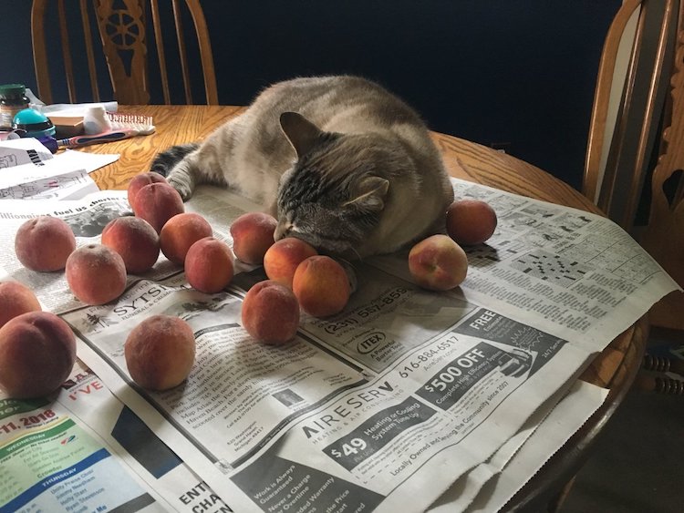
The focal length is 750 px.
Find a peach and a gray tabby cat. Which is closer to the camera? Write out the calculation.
Peach: pixel (160, 352), depth ≈ 67.1 cm
Gray tabby cat: pixel (327, 166), depth ≈ 92.5 cm
Comparison: 67.1 < 92.5
Answer: peach
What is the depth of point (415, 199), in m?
0.934
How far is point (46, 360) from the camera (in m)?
0.661
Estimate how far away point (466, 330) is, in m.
0.767
